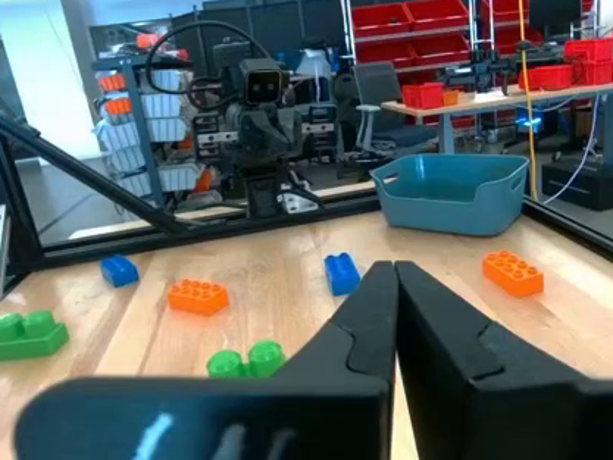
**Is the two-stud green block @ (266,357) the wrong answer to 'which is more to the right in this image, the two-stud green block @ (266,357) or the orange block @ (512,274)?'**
yes

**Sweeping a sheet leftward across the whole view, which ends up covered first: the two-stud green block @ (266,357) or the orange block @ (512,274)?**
the orange block

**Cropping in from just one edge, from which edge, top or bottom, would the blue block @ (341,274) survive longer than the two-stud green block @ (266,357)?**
bottom

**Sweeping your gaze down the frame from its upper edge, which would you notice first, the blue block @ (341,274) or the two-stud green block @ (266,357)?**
the blue block

